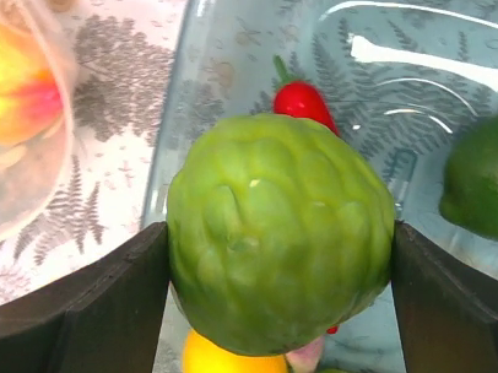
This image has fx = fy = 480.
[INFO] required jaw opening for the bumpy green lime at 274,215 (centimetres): 6
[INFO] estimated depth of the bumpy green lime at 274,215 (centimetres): 12
